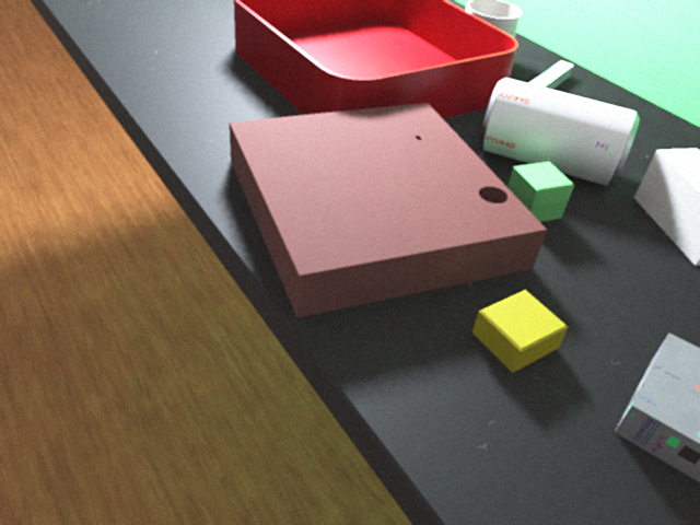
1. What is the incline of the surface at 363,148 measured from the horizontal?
Around 0°.
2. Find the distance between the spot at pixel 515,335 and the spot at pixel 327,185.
Around 172mm.
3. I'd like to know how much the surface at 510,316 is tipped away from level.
Around 0°.
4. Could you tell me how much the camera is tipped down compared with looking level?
Around 41°.
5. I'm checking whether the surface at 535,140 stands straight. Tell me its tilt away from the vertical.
Around 5°.
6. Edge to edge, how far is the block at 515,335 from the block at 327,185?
Around 36mm.
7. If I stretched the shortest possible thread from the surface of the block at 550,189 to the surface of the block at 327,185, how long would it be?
Around 24mm.
